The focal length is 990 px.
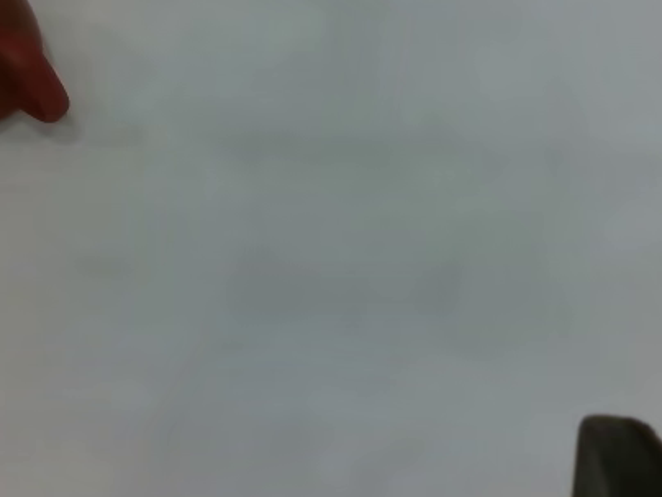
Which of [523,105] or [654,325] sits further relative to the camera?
[523,105]

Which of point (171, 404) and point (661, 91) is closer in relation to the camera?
point (171, 404)

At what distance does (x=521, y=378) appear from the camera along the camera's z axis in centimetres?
50.5

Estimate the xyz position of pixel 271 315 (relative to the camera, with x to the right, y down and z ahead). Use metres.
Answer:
(-0.031, 0.035, 0.520)

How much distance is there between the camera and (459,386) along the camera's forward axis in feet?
1.650

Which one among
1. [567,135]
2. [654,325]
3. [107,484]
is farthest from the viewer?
[567,135]

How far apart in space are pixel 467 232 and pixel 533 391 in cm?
9.4

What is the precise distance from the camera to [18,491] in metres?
0.478

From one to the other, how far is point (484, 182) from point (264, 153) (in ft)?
0.410

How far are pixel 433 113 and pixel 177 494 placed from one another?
0.257 m

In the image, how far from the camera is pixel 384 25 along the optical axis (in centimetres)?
61.0

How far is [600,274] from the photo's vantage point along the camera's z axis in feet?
1.744

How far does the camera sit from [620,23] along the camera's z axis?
61.0 centimetres

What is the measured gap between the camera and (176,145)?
56.9 cm

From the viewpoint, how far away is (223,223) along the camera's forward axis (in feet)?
1.787

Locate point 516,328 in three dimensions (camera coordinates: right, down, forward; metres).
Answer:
(0.096, 0.041, 0.517)

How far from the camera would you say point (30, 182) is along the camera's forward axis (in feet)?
1.828

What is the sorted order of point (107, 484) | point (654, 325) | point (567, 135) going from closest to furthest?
point (107, 484) → point (654, 325) → point (567, 135)

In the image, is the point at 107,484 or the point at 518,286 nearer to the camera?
the point at 107,484

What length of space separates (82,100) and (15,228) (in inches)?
3.53

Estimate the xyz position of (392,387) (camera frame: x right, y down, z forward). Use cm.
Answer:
(3.1, 7.0, 50.2)

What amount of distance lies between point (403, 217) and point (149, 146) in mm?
151

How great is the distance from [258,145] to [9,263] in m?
0.151
